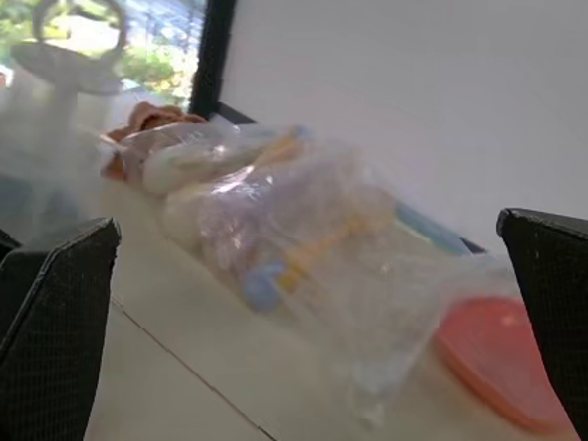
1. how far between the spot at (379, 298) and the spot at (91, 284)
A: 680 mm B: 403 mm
B: 403 mm
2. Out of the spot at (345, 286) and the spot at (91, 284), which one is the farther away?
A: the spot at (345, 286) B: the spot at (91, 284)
A: the spot at (345, 286)
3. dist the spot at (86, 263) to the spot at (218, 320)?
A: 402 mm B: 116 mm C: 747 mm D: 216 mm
A: 402 mm
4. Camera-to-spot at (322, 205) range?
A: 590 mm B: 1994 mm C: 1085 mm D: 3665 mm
A: 590 mm
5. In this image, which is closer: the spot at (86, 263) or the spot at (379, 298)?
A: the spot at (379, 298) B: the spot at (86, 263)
B: the spot at (86, 263)
